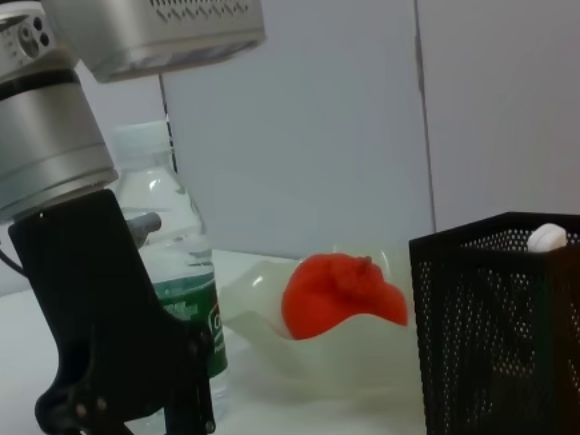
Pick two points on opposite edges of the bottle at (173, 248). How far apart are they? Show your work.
Physical size ≈ 16.4 cm
Edges: (129, 127), (226, 392)
Apparent size = √((226 − 129)² + (392 − 127)²) = 282 px
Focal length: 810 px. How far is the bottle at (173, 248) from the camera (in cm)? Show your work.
Depth = focal length × physical size ÷ apparent size = 810 × 16.4 ÷ 282 = 47.1 cm
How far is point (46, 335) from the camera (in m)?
0.731
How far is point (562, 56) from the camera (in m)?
0.591
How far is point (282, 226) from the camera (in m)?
0.893
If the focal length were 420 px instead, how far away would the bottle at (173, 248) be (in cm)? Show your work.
Depth = focal length × physical size ÷ apparent size = 420 × 16.4 ÷ 282 = 24.4 cm
